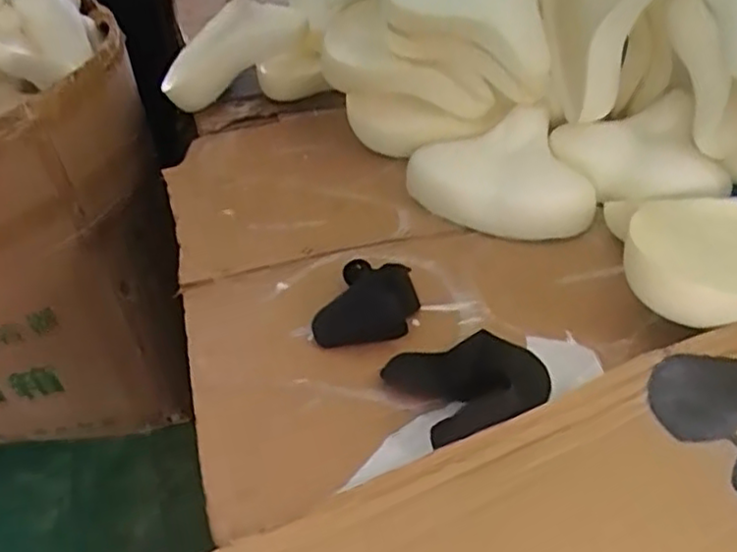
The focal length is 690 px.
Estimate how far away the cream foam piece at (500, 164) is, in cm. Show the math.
Opposite edges: (406, 187), (594, 187)
Actual size ≈ 27.1 cm
Size in the image = 594 − 406 = 188 px
Distance from the camera = focal length × actual size ÷ size in the image = 690 × 27.1 ÷ 188 = 99.5 cm
